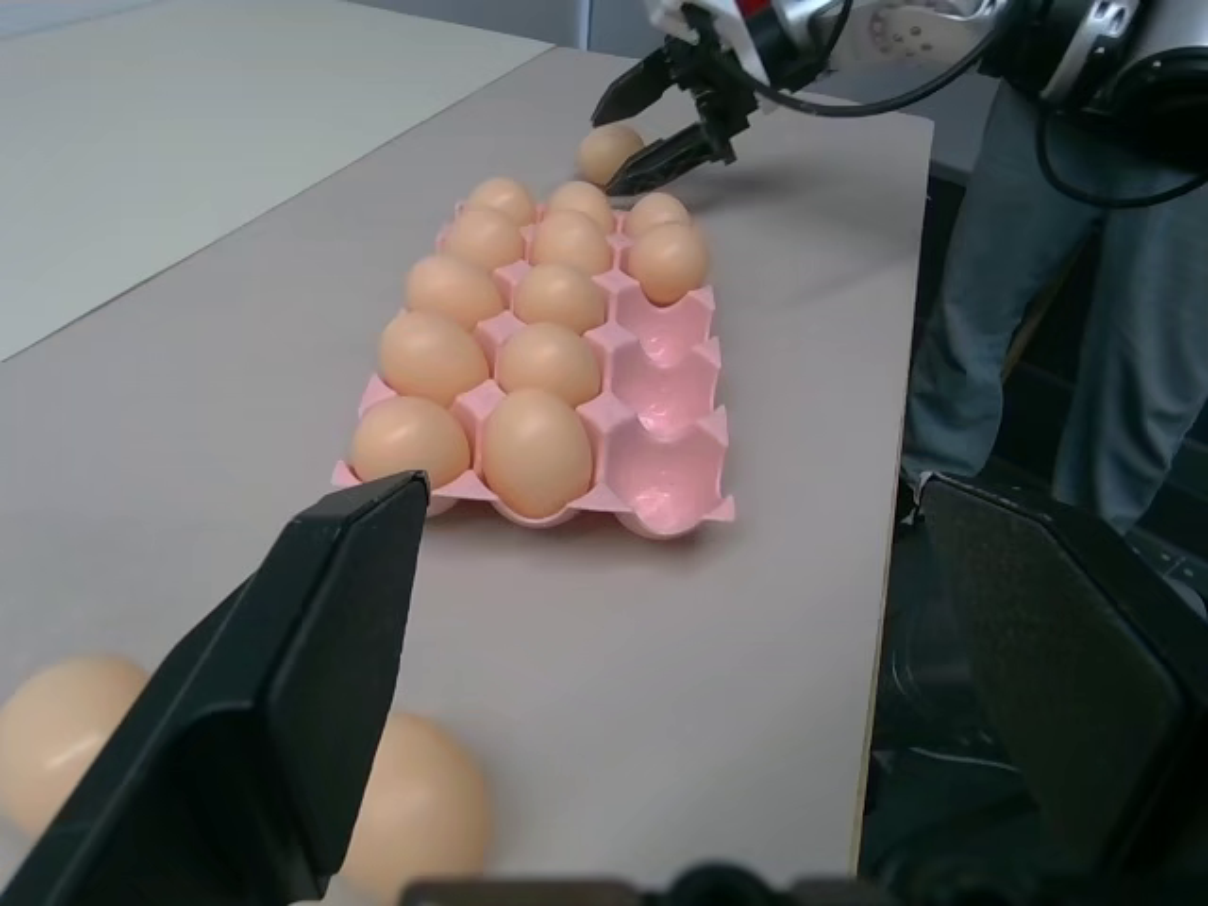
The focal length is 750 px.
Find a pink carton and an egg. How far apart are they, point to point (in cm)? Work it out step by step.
Pink carton: at (655, 423), depth ~ 28.6 cm
Egg: at (535, 438), depth ~ 24.5 cm
Gap across the image ~ 4.3 cm
Depth gap = 28.6 - 24.5 = 4.1 cm
Straight-line distance = sqrt(gap across the image**2 + depth gap**2) = sqrt(4.3**2 + 4.1**2) = 5.9 cm
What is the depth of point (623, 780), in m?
0.199
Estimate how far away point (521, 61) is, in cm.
67.2
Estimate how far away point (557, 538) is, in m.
0.263
